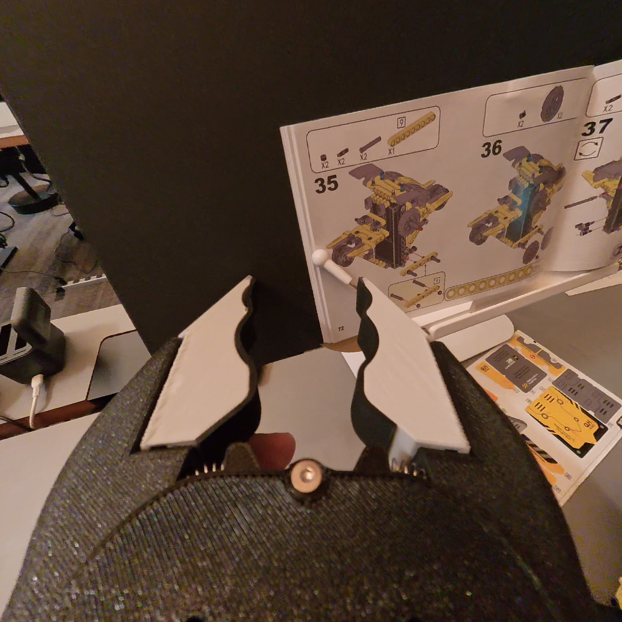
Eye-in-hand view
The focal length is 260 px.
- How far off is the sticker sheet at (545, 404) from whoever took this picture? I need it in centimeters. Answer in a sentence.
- Seen from the camera, the sticker sheet at (545, 404) lies at a depth of 28.2 centimeters.
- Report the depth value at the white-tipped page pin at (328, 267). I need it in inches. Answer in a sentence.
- From the viewpoint of this photo, the white-tipped page pin at (328, 267) is 5.7 inches away.
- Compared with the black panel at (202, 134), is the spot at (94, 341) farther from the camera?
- yes
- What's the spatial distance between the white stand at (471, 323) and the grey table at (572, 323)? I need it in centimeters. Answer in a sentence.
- The actual distance between the white stand at (471, 323) and the grey table at (572, 323) is close to 28.0 centimeters.
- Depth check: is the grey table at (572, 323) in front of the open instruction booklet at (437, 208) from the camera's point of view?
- no
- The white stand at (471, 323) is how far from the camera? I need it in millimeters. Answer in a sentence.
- The distance from the camera to the white stand at (471, 323) is 188 millimeters.
